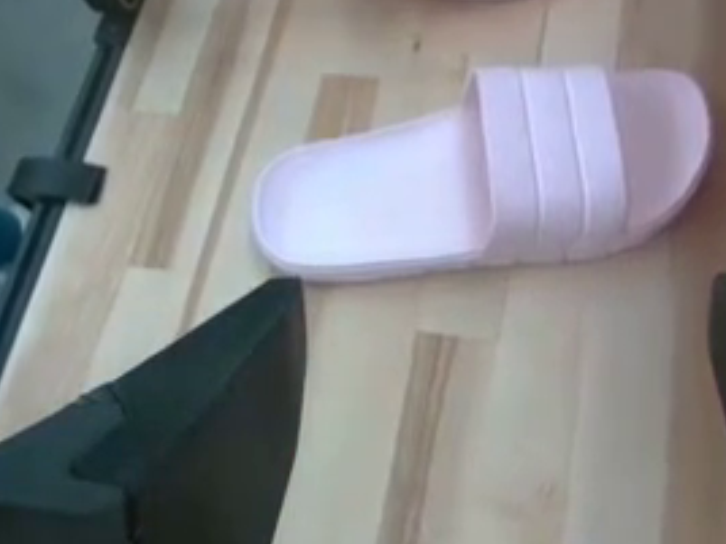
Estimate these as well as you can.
Looking at the gripper camera image, is the light pink slide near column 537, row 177 narrower than 20 centimetres?
(A) No
(B) Yes
Answer: (B)
To sit in the horizontal centre of the image, should the light pink slide move right or left?
(A) right
(B) left
Answer: (B)
